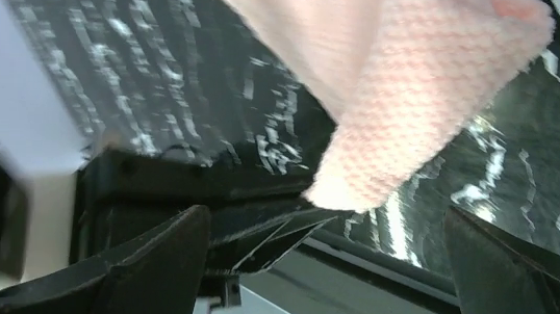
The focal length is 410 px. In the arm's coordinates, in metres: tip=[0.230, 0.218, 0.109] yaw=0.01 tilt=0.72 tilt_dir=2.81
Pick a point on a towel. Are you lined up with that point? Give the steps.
Towel: pixel (403, 11)
Where the gripper would land, going straight down: (382, 165)
Gap right in the picture ≈ -0.002 m
Gap up in the picture ≈ 0.061 m
Picture right, in the arm's axes = (cos(yaw), sin(yaw)) = (cos(0.01), sin(0.01)) = (1.000, 0.010)
Picture up, in the arm's axes = (-sin(yaw), cos(yaw)) = (-0.010, 1.000)
Move = gap right * picture right + gap up * picture up = -0.002 * (1.000, 0.010) + 0.061 * (-0.010, 1.000) = (-0.003, 0.061) m
Goal = tip + move = (0.230, 0.218) + (-0.003, 0.061) = (0.227, 0.279) m
Distance to move = sqrt((-0.003)^2 + 0.061^2) = 0.061 m
Lined up (within 0.02 m)? 0.061 >= 0.02, so no
